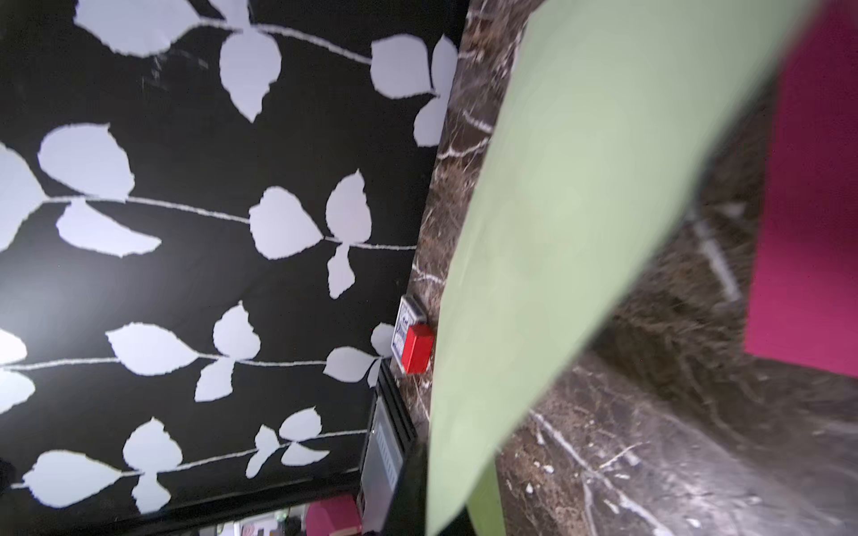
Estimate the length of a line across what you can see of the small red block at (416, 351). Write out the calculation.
Actual size ~ 6.5 cm
Edges: (412, 373), (423, 324)
Size in pixels = sqrt((423 - 412)**2 + (373 - 324)**2) = 50 px
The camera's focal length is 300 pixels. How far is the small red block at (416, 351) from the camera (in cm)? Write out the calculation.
Depth = focal length * actual size / size in pixels = 300 * 6.5 / 50 = 39.0 cm
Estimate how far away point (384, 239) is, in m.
0.505
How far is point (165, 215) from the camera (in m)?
0.384
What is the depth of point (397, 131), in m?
0.451
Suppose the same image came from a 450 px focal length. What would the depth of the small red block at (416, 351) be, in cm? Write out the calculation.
Depth = focal length * actual size / size in pixels = 450 * 6.5 / 50 = 58.5 cm
